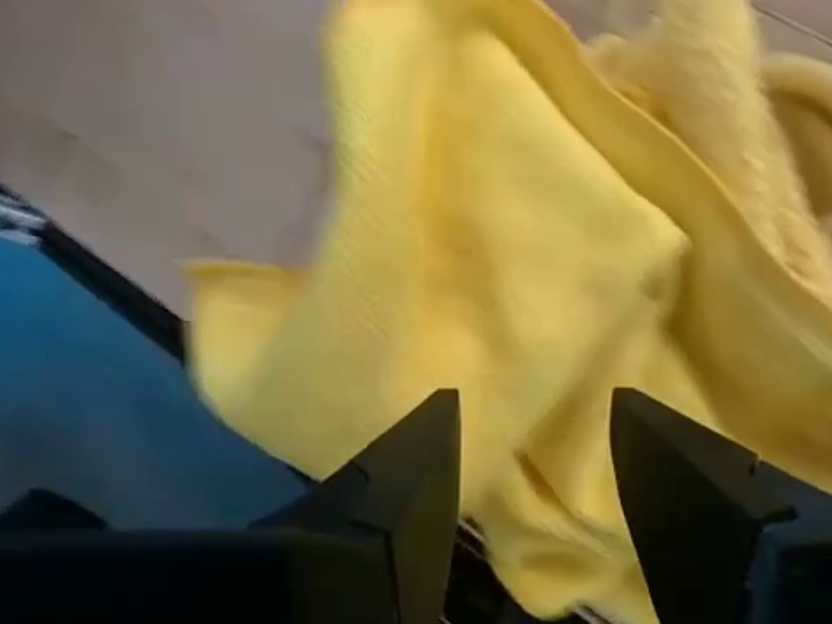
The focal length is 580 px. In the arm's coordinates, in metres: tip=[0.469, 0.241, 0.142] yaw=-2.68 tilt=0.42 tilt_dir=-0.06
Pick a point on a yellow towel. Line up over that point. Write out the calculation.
Yellow towel: pixel (497, 298)
Where the gripper would land: (590, 361)
Gap right in the image ≈ -0.025 m
Gap up in the image ≈ 0.016 m
Image right, in the arm's axes = (cos(yaw), sin(yaw)) = (cos(-2.68), sin(-2.68)) = (-0.895, -0.445)
Image up, in the arm's axes = (-sin(yaw), cos(yaw)) = (0.445, -0.895)
Move = gap right × image right + gap up × image up = -0.025 × (-0.895, -0.445) + 0.016 × (0.445, -0.895) = (0.029, -0.003) m
Goal = tip + move = (0.469, 0.241) + (0.029, -0.003) = (0.498, 0.238) m
Length of the move = √(0.029² + (-0.003)²) = 0.029 m
Already lined up (within 0.02 m)? 0.029 ≥ 0.02, so no
